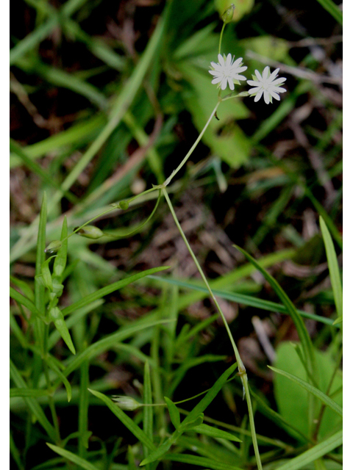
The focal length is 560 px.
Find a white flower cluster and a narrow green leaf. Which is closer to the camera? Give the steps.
White flower cluster: pixel (257, 82), depth ≈ 13.0 cm
Narrow green leaf: pixel (240, 299), depth ≈ 16.7 cm
Compare the depths: 13.0 < 16.7
Closer to the camera: white flower cluster
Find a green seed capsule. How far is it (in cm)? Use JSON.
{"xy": [90, 232], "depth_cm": 13.5}
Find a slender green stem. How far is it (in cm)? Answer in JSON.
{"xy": [228, 331], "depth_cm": 12.5}
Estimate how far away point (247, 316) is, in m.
0.227
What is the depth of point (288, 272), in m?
0.228
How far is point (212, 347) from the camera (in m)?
0.218
